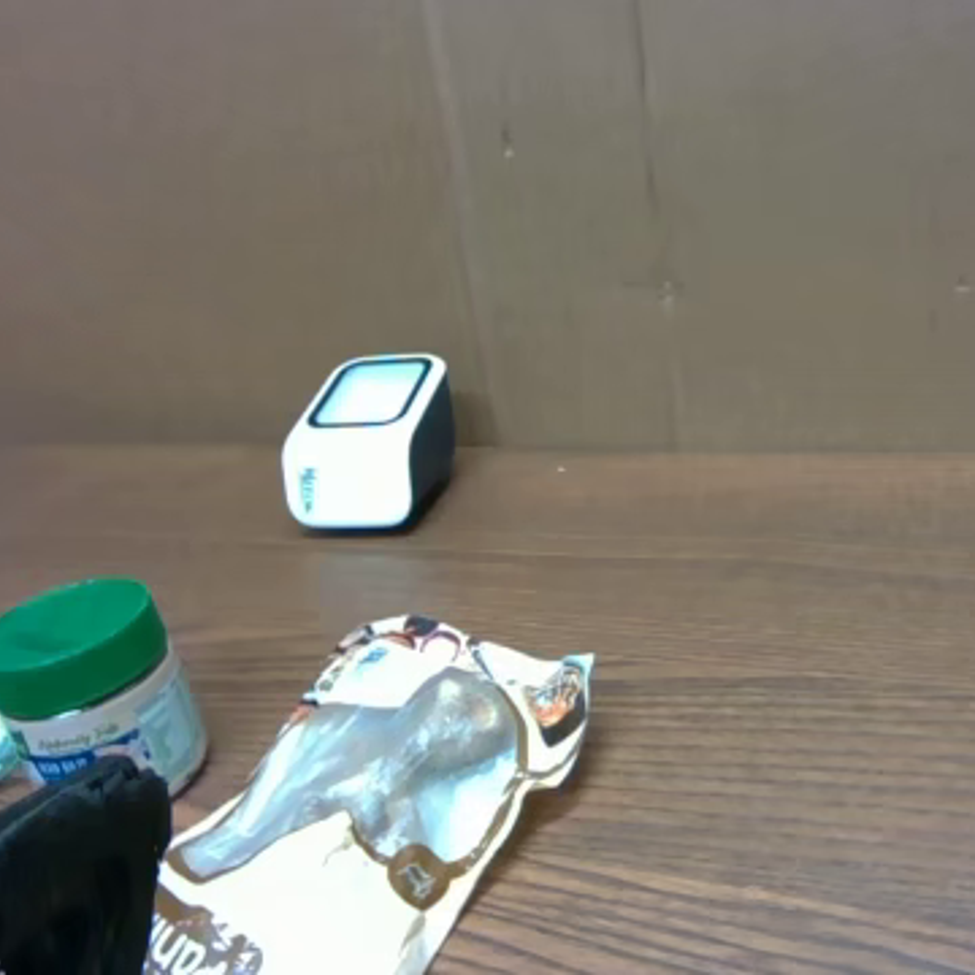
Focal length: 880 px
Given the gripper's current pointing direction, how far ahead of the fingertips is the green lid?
20.4 centimeters
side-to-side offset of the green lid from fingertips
20.9 centimeters left
